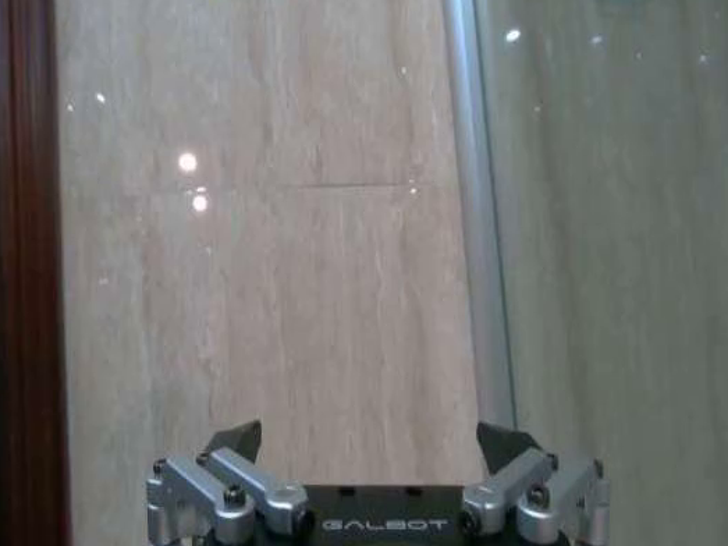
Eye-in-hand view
the spot at pixel (347, 539) depth (from camera): 12.9 cm
the spot at pixel (170, 138) depth: 51.1 cm
camera depth of the spot at pixel (345, 92): 56.8 cm
camera proximity the spot at pixel (234, 165) vs the spot at pixel (34, 326): the spot at pixel (34, 326)
depth reading for the spot at pixel (201, 372): 49.6 cm
